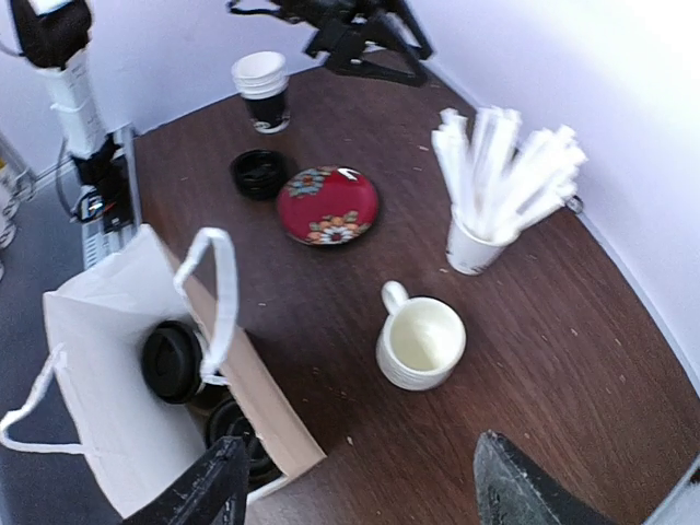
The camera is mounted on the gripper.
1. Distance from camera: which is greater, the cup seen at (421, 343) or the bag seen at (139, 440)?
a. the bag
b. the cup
b
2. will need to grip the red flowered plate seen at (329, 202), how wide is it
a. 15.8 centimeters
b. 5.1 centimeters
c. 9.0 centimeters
a
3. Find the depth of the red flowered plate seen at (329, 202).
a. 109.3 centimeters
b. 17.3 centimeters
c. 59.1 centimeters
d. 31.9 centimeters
c
